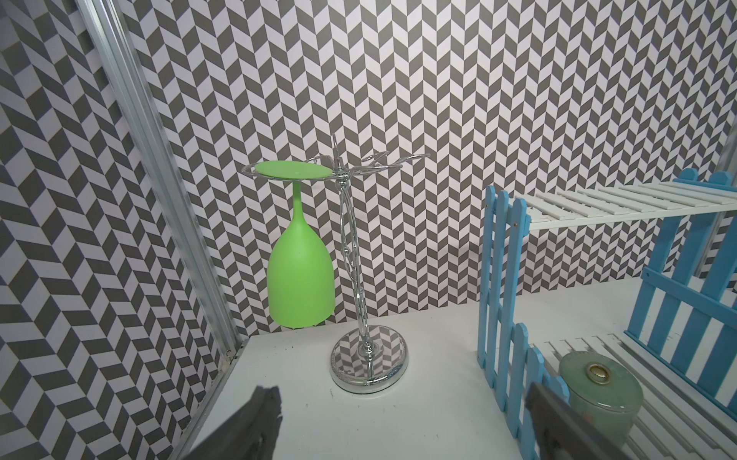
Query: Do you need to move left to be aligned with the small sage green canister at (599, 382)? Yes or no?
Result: No.
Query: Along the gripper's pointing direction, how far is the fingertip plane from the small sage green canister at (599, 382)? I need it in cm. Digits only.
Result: 13.9
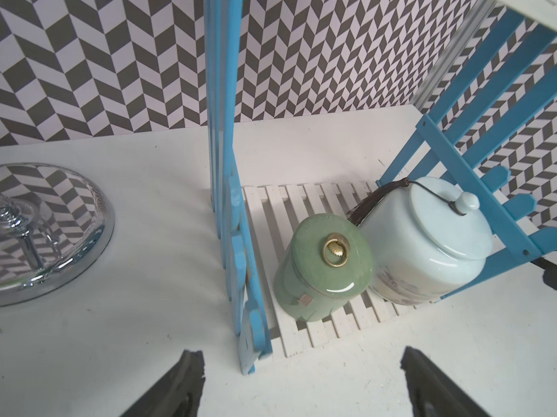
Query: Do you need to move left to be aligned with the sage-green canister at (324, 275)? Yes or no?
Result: No.
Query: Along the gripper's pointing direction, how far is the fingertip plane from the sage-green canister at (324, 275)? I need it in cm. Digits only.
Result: 9.9
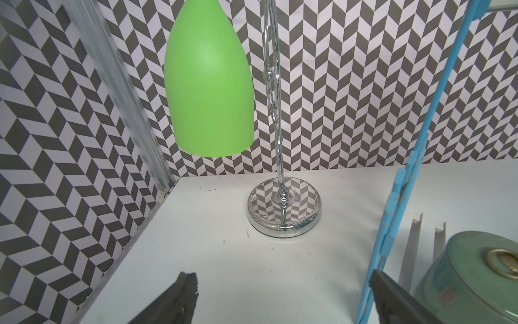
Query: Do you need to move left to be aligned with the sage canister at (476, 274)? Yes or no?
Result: No.
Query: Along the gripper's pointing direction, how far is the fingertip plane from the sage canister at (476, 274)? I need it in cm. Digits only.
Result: 3.7
